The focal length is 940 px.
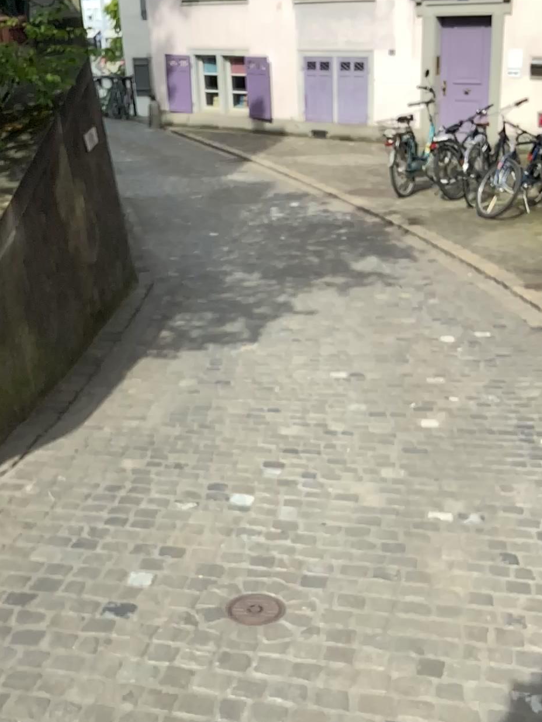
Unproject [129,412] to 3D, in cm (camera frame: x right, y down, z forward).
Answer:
(-71, 26, 470)

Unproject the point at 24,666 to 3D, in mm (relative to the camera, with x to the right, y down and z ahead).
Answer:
(-683, 846, 2564)

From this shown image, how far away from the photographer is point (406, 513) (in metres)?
3.59

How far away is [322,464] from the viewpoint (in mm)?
4073

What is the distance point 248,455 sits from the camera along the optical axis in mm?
4156

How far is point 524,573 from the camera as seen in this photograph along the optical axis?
10.2 feet

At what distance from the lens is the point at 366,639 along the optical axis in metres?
2.71

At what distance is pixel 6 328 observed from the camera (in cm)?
446

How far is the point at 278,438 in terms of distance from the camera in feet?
14.4

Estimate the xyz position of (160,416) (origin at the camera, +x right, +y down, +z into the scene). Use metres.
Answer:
(-0.55, 0.28, 4.63)

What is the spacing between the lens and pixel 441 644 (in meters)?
2.69

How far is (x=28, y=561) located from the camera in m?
3.15
